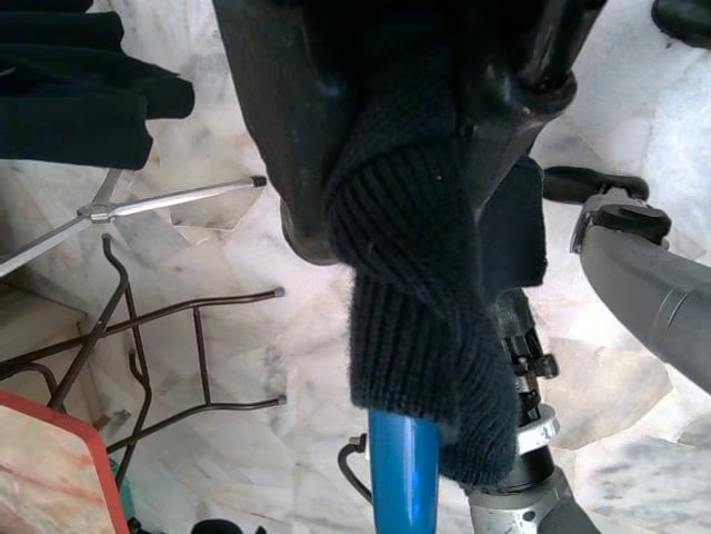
Query: The surface at (323, 432) to the surface at (624, 76), how far?
A) 45.5 inches
B) 83.0 inches
C) 151.4 inches
Result: A) 45.5 inches
Query: From this vantage point, how far off is the surface at (624, 76)?
A) 55.9 inches
B) 28.5 inches
C) 14.5 inches
Result: B) 28.5 inches
Query: How far does the camera sit from the surface at (679, 355)?
A) 7.6 inches
B) 11.9 inches
Result: B) 11.9 inches
Query: Estimate the true distance between the surface at (679, 355) and the surface at (472, 308).
A) 2.9 inches
B) 6.0 inches
C) 12.7 inches
D) 1.4 inches
Result: C) 12.7 inches
Query: Depth of the surface at (576, 35) from the viewer?
A) 1.2 inches
B) 2.5 inches
C) 5.1 inches
D) 10.2 inches
Result: B) 2.5 inches
Query: Give me the range from the camera to the surface at (472, 308).
A) 19.7 inches
B) 4.9 inches
C) 2.4 inches
D) 9.8 inches
Result: C) 2.4 inches
Query: The surface at (398, 405): more than 1 inch from the lens or not?
A) Yes
B) No
Result: A) Yes
